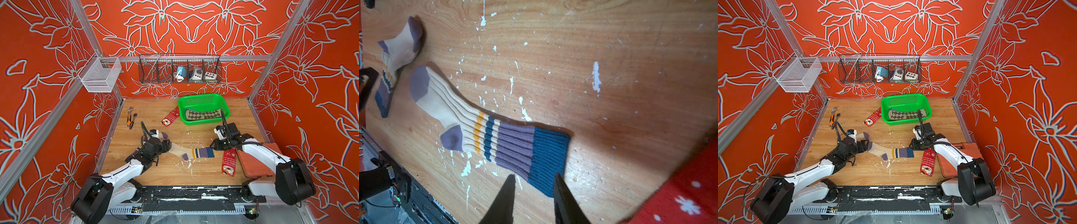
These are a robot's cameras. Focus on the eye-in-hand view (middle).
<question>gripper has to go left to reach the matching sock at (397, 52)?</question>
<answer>yes</answer>
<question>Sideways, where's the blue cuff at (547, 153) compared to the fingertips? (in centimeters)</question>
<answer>1.5 centimeters right</answer>
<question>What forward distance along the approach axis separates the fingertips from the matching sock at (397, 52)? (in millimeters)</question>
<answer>251 millimeters</answer>
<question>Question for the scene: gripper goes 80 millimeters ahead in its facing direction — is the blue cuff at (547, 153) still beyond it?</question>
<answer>no</answer>
